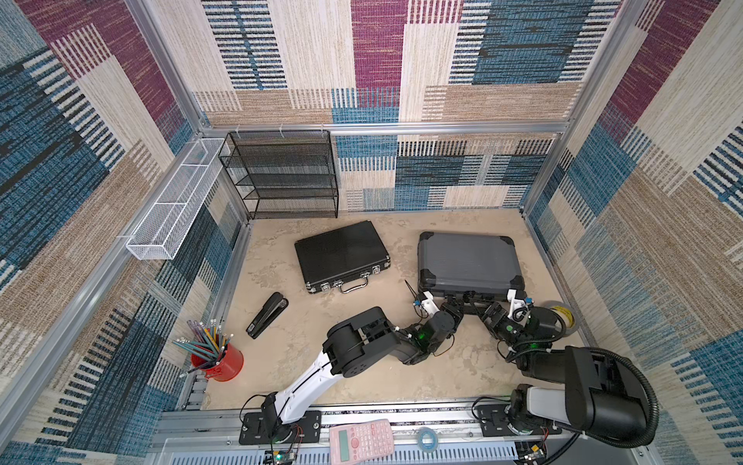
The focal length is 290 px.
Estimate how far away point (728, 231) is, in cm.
54.8
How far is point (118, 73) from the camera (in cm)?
65.9
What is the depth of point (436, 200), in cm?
124.2
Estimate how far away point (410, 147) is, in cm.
104.1
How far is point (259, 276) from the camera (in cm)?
104.5
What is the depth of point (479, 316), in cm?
80.8
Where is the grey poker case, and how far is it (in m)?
(484, 266), 0.938 m
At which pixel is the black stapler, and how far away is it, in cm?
(273, 308), 92.3 cm
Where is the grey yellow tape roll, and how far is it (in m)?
(571, 317), 0.911 m
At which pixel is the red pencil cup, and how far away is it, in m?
(230, 361), 0.865 m
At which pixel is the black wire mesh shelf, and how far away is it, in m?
(276, 174), 1.113 m
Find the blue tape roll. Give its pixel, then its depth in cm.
(427, 436), 73.9 cm
